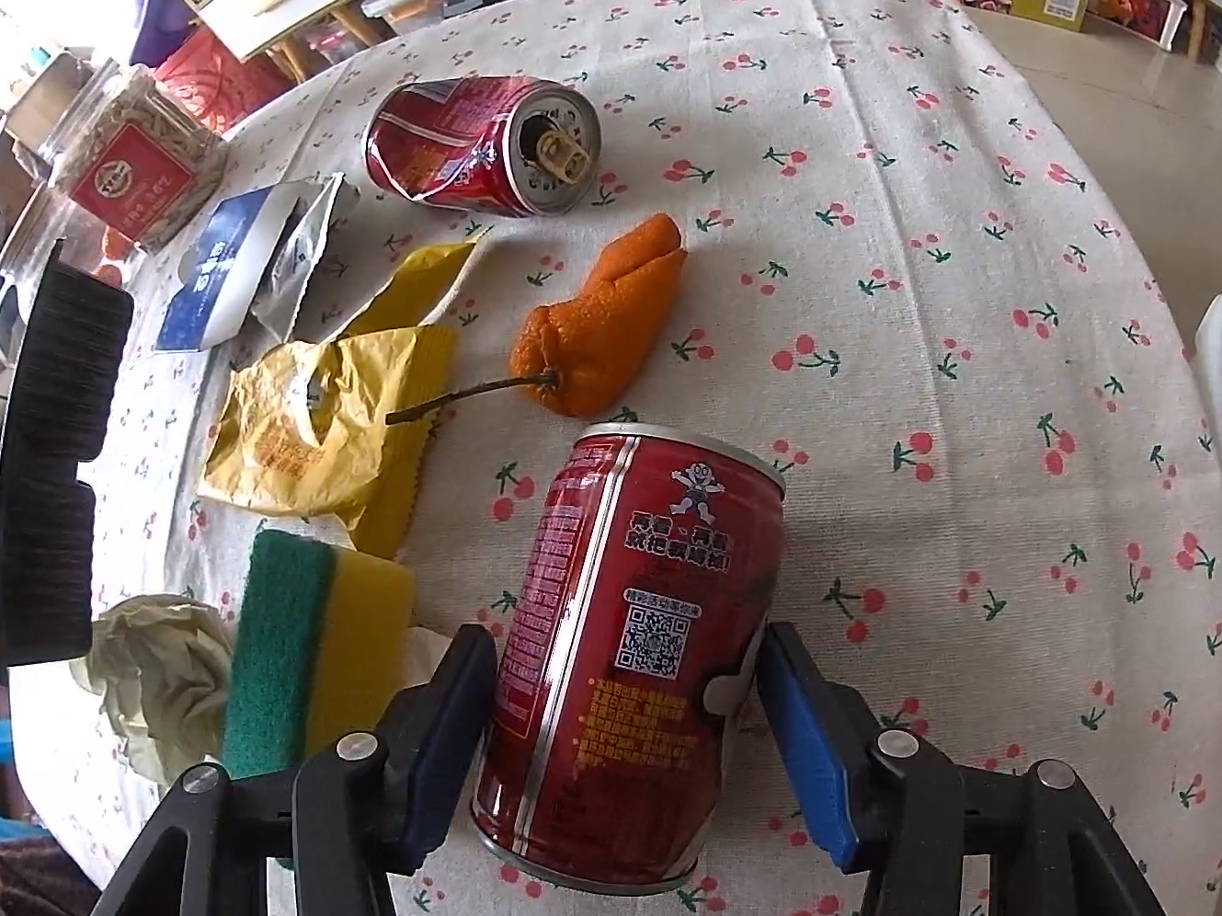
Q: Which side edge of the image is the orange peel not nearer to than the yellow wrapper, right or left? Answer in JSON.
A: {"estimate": "left"}
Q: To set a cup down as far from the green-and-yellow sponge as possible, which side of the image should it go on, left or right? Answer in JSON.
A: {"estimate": "right"}
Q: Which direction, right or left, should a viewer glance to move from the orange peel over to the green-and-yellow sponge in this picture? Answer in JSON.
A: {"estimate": "left"}
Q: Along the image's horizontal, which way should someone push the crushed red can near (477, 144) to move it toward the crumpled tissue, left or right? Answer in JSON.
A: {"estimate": "left"}
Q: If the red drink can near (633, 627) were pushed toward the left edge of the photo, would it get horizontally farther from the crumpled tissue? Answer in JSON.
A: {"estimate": "no"}
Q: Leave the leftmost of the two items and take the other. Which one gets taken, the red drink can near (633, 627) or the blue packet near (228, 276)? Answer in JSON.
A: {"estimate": "the red drink can"}
